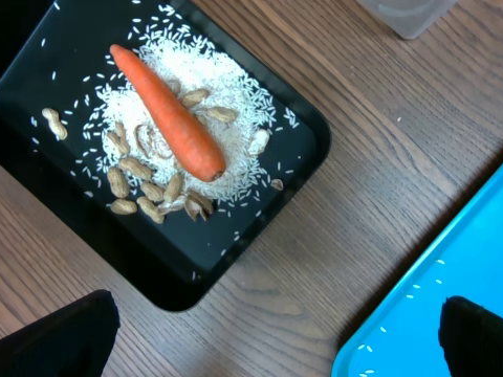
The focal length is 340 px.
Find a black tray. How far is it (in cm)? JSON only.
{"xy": [0, 88], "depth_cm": 28.8}
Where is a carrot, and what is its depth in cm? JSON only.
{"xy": [196, 150], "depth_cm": 23.8}
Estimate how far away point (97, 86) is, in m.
0.278
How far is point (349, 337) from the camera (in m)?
0.280
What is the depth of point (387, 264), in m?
0.271
